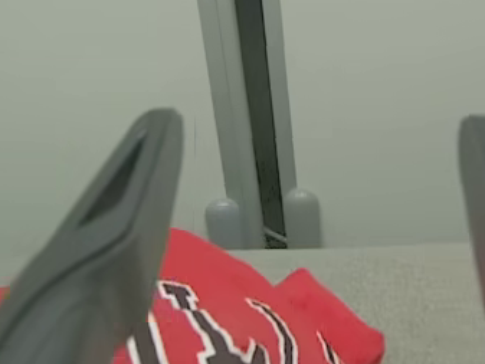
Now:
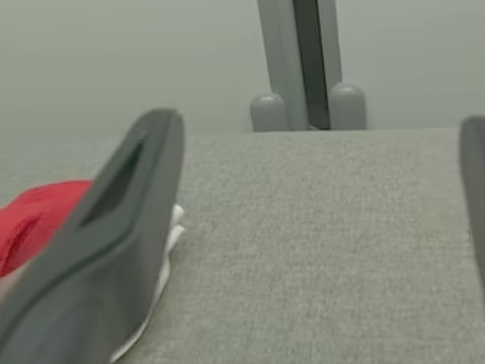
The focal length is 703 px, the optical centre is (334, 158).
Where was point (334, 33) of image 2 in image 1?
[288, 137]
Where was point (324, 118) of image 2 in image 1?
[279, 225]
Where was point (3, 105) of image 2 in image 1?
out of view
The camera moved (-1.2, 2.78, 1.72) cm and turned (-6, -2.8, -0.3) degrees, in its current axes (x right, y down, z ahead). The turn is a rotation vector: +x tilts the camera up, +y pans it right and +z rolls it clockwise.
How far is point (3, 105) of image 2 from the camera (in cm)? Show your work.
Match in image 1: out of view, so can't triangulate
Depth by eye ≈ 77.9 cm
